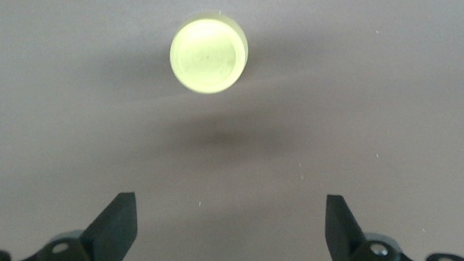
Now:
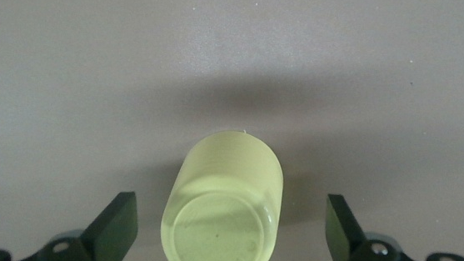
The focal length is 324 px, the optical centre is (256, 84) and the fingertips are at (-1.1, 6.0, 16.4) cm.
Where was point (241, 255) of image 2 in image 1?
[224, 68]
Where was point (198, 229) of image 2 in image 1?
[195, 53]
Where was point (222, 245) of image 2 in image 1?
[211, 63]
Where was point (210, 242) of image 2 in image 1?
[203, 61]
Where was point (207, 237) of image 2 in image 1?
[201, 57]
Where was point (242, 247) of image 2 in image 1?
[224, 63]
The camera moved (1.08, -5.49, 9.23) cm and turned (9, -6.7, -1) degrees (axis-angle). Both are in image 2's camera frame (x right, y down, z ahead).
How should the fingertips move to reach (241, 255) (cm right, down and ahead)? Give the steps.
In image 1: (224, 68)
Lens distortion: small
Corrected for the turn = (224, 68) rotated by (-9, 6.7, 1) degrees = (262, 119)
Shift in y = 119 - 255 = -136 px
Pixels from centre = 119 - 84 = 35 px
Depth = (focal length · move down - pixels from centre · move ahead) / shift = (324 · (-5.49) - 35 · 9.23) / (-136) = (-1778.76 - 323.05) / (-136) = -2101.81 / (-136) = 15.5 cm
Right of the camera = (x - centre x) · depth / focal length = (241 - 256) · 15.5 / 324 = -0.7 cm
Down from the camera = (y - centre y) · depth / focal length = (255 - 84) · 15.5 / 324 = 8.2 cm
Offset = (right, down, depth) - fingertips = (-0.7, 8.2, 15.5) - (-1.1, 6.0, 16.4) = (0.4, 2.2, -0.9) cm
Is that point where the fingertips would close? no
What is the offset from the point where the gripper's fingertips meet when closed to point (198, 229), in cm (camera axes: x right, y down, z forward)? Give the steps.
In image 1: (195, 53)
Lens distortion: small
Corrected for the turn = (195, 53) rotated by (-9, 6.7, 1) degrees = (234, 103)
Shift in y = 103 - 229 = -126 px
Pixels from centre = 103 - 84 = 19 px
Depth = (focal length · move down - pixels from centre · move ahead) / shift = (324 · (-5.49) - 19 · 9.23) / (-126) = (-1778.76 - 175.37) / (-126) = -1954.13 / (-126) = 15.5 cm
Right of the camera = (x - centre x) · depth / focal length = (198 - 256) · 15.5 / 324 = -2.8 cm
Down from the camera = (y - centre y) · depth / focal length = (229 - 84) · 15.5 / 324 = 6.9 cm
Offset = (right, down, depth) - fingertips = (-2.8, 6.9, 15.5) - (-1.1, 6.0, 16.4) = (-1.7, 0.9, -0.9) cm
Is that point where the fingertips would close? yes
